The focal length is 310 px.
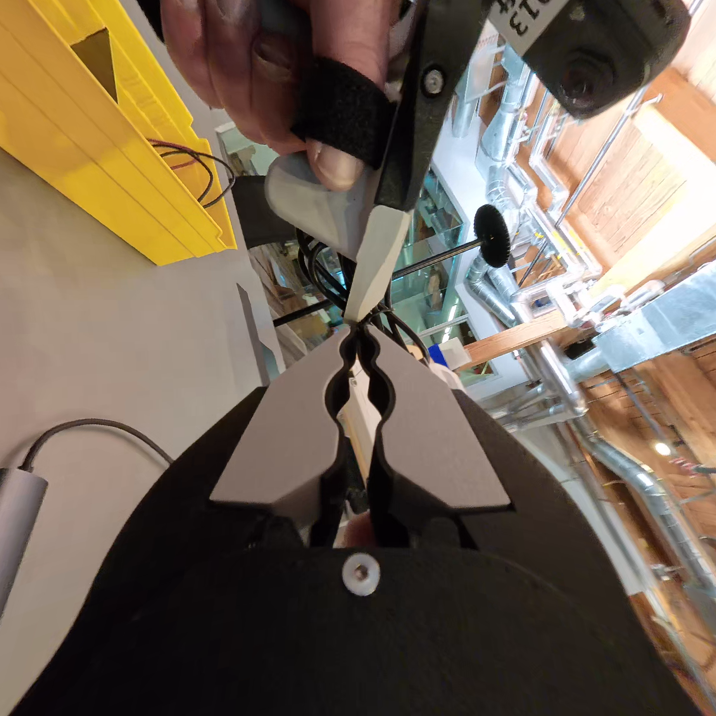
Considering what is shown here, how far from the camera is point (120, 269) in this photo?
334 millimetres

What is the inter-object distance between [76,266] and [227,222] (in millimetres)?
188

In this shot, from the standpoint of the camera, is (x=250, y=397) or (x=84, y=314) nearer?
(x=250, y=397)

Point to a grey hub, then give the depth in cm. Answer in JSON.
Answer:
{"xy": [11, 511], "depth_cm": 15.8}

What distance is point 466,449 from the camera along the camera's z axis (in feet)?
0.247

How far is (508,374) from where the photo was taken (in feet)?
13.413

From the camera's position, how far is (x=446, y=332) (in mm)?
4717

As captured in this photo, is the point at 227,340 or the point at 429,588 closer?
the point at 429,588

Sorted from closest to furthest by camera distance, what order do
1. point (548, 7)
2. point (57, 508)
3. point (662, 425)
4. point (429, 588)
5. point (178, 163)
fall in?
point (429, 588), point (548, 7), point (57, 508), point (178, 163), point (662, 425)

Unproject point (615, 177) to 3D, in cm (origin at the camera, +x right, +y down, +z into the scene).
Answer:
(226.2, -157.6, 273.5)

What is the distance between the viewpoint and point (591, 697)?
0.038 m

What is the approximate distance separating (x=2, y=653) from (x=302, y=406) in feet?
0.676

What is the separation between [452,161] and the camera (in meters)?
3.627

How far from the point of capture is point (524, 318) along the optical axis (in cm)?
314.7

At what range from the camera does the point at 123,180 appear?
0.294 metres

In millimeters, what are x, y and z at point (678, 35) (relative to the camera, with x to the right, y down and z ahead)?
(118, -119, 115)

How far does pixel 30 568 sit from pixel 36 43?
0.317 metres

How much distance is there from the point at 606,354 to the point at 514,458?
3.017 metres
